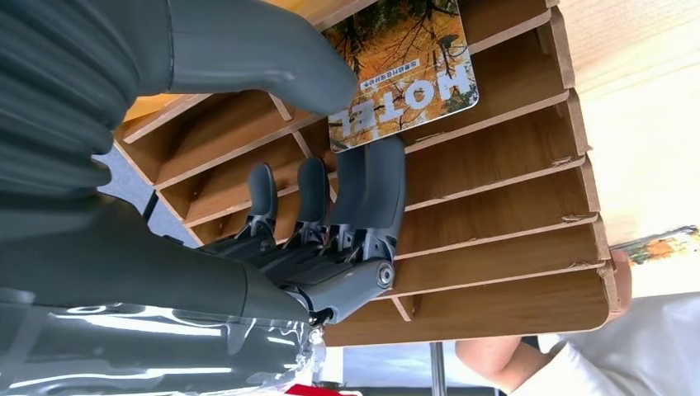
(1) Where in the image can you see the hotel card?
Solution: column 402, row 68
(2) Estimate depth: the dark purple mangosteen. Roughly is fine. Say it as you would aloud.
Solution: not visible
